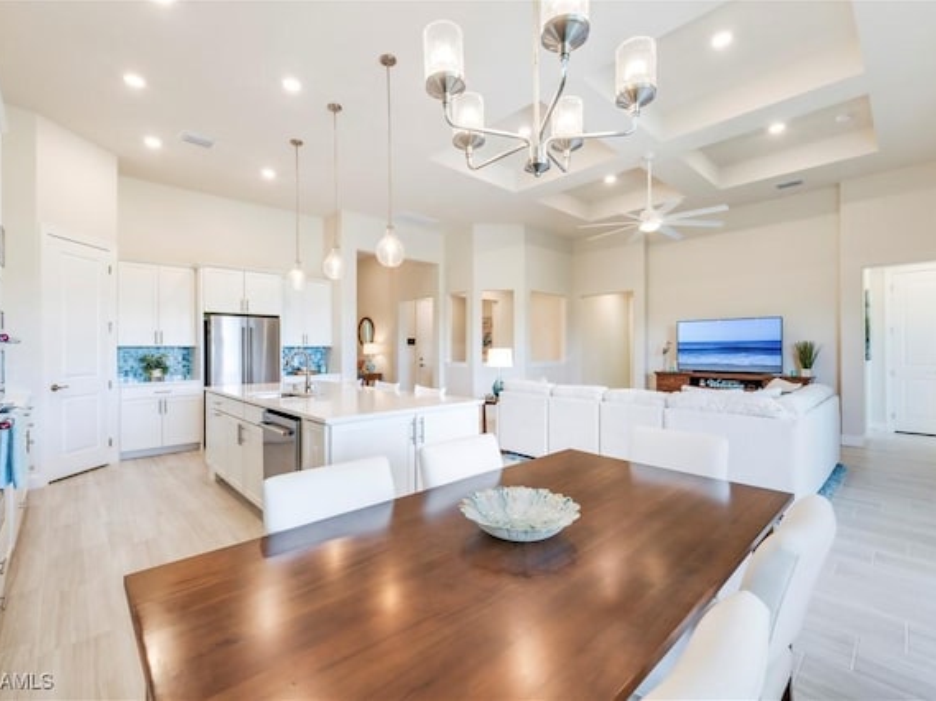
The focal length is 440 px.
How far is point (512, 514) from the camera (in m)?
1.317
